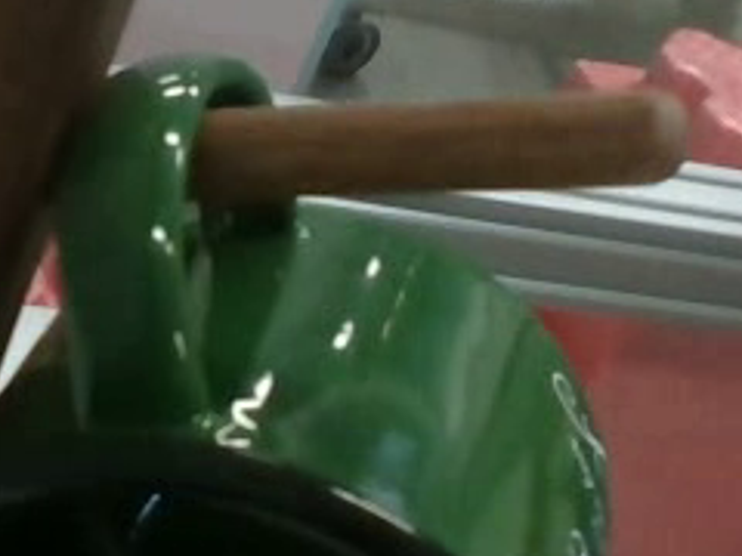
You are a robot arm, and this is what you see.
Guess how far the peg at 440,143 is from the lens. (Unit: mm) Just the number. 185
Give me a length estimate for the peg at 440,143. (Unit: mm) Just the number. 50
